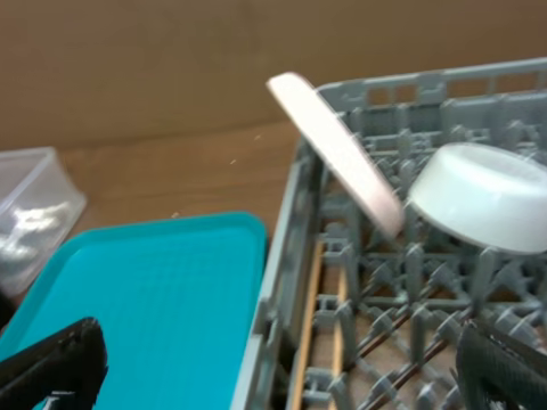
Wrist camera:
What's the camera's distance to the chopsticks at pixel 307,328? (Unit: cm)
33.0 cm
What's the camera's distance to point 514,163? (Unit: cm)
29.5 cm
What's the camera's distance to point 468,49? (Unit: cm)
51.9 cm
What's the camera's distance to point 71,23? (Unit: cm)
57.4 cm
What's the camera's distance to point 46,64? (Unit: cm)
63.1 cm
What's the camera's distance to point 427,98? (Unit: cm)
45.7 cm
